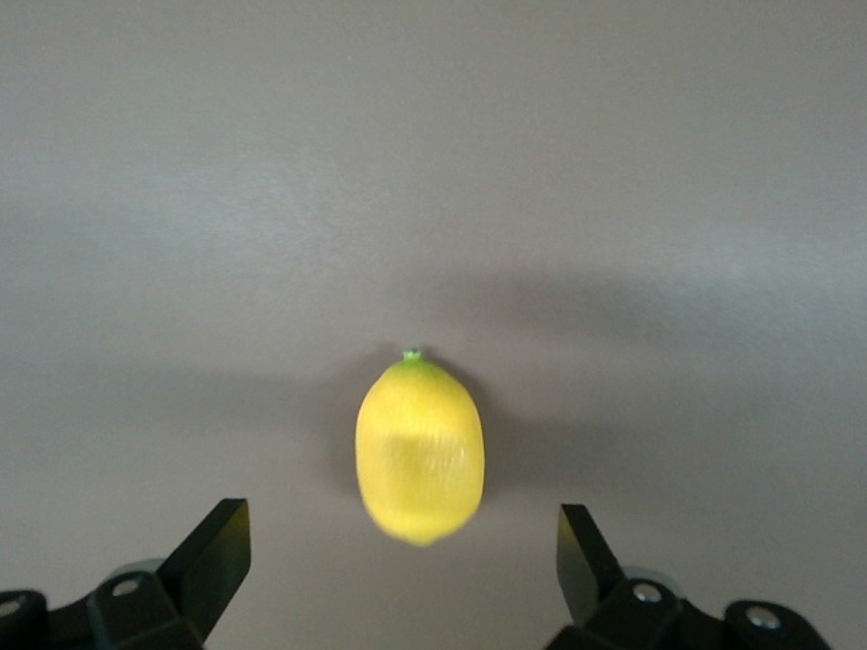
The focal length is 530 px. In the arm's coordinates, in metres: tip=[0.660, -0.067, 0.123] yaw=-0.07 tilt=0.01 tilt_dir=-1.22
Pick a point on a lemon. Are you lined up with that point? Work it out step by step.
Lemon: at (419, 447)
Going straight down, the gripper lands at: (414, 455)
Offset right in the image: about 0.003 m
Offset up in the image: about 0.004 m
Image right, in the arm's axes = (cos(yaw), sin(yaw)) = (cos(-0.07), sin(-0.07)) = (0.998, -0.070)
Image up, in the arm's axes = (-sin(yaw), cos(yaw)) = (0.070, 0.998)
Move = offset right * image right + offset up * image up = 0.003 * (0.998, -0.070) + 0.004 * (0.070, 0.998) = (0.003, 0.004) m
Goal = tip + move = (0.660, -0.067) + (0.003, 0.004) = (0.663, -0.063) m
Length of the move = sqrt(0.003^2 + 0.004^2) = 0.005 m
Lined up (within 0.02 m)? 0.005 < 0.02, so yes
